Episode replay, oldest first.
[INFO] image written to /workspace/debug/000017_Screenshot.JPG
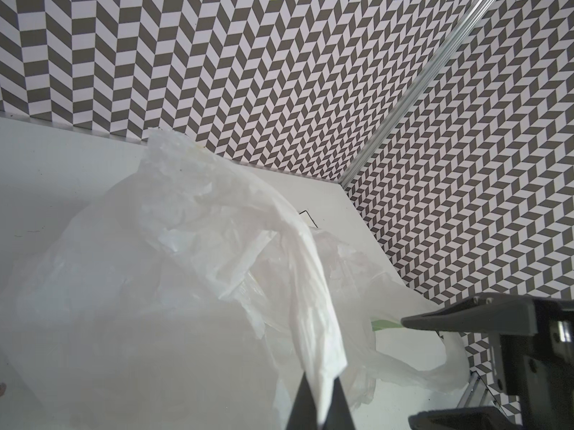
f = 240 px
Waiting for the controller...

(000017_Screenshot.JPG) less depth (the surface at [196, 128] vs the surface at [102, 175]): The surface at [102, 175]
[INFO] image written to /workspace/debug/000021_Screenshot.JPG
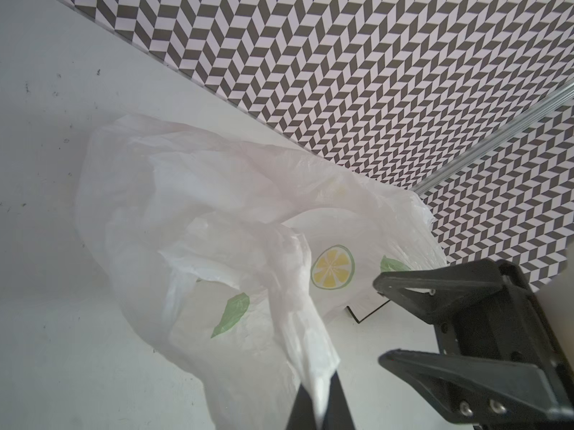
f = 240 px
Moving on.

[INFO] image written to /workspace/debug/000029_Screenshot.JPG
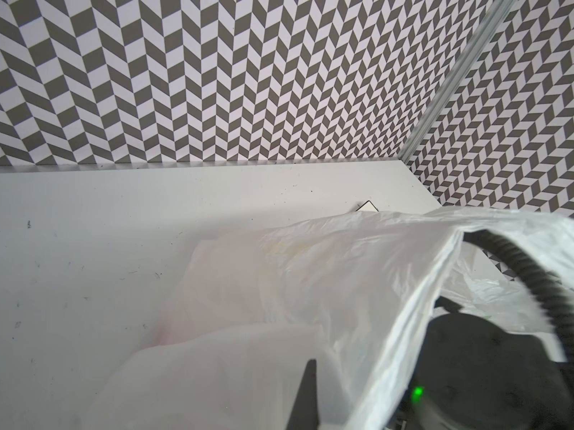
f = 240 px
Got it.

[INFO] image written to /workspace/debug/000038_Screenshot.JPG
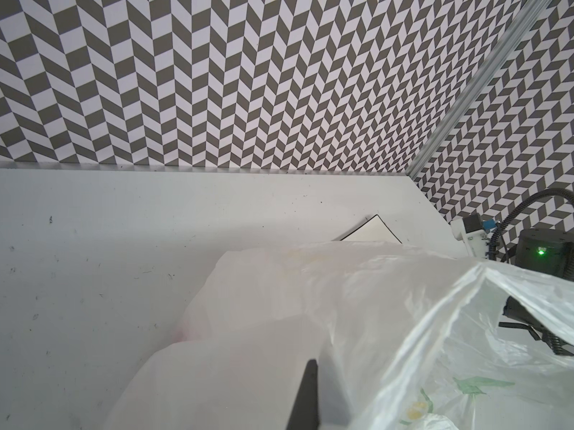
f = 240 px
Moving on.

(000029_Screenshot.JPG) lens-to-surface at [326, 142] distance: 65.6 cm
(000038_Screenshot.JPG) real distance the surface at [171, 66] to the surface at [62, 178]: 23.6 cm
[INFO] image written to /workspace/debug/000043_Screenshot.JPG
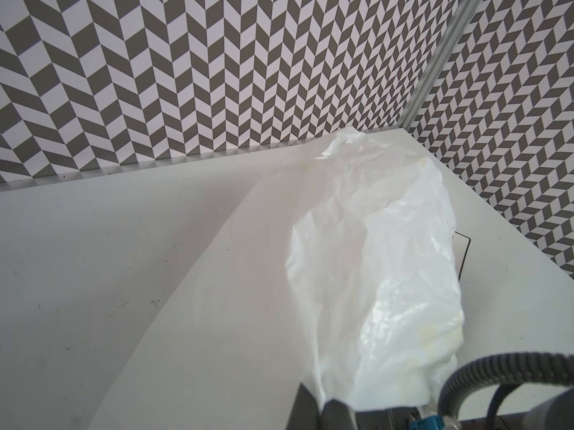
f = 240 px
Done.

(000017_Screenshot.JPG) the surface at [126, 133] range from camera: 51.8 cm
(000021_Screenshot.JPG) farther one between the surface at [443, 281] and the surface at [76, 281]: The surface at [76, 281]
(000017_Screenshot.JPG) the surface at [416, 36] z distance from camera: 63.9 cm
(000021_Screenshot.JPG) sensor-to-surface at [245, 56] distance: 50.7 cm
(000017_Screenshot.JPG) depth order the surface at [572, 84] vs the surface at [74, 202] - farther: The surface at [572, 84]
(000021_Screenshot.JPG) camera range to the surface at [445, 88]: 59.5 cm
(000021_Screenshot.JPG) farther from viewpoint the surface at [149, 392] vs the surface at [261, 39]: The surface at [261, 39]
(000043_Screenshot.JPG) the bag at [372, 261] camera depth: 8.0 cm
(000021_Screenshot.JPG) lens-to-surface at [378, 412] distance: 39.4 cm
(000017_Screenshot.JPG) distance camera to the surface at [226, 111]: 57.2 cm
